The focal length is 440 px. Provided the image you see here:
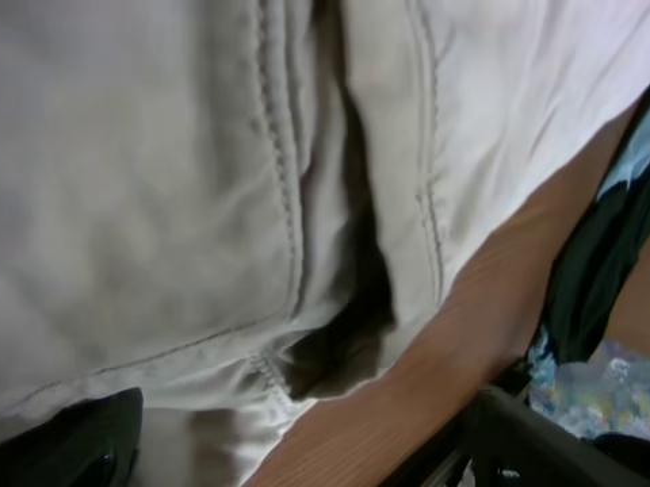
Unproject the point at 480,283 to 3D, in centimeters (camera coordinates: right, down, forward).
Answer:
(9.9, 2.6, 28.6)

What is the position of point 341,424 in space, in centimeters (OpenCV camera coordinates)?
(0.8, 8.2, 20.0)

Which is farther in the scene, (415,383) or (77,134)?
(415,383)

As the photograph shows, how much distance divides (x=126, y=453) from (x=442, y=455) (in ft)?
1.135

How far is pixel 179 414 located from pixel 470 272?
193 mm

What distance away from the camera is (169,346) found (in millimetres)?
87

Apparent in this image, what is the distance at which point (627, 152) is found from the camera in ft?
1.654

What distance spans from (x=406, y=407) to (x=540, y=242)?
0.672 feet

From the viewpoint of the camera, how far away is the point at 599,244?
572mm

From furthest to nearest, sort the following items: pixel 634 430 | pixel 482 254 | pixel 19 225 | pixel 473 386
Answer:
pixel 634 430
pixel 473 386
pixel 482 254
pixel 19 225

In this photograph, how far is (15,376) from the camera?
68 millimetres

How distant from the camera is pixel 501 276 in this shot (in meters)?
0.325

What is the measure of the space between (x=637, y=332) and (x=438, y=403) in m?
0.711

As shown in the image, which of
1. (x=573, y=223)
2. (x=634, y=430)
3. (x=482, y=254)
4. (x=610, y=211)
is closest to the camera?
(x=482, y=254)

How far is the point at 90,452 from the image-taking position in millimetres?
73

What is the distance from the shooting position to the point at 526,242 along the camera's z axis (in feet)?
1.112

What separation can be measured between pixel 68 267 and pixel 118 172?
1.7cm

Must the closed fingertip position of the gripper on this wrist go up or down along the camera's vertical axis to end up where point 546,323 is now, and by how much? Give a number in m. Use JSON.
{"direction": "down", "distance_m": 0.070}

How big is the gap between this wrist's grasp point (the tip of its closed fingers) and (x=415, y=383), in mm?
185

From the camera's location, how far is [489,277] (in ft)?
0.980

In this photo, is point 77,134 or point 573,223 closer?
point 77,134

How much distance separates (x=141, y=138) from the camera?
0.069m

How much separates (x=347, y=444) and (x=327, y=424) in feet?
0.123

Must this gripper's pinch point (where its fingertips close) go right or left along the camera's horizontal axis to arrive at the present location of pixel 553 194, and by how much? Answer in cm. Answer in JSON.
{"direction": "right", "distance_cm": 18.2}

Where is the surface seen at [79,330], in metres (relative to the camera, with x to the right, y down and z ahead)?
(-0.042, 0.015, 0.072)

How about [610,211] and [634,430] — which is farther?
[634,430]

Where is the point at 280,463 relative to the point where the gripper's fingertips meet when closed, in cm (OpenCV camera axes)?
(-1.2, 5.1, 7.4)
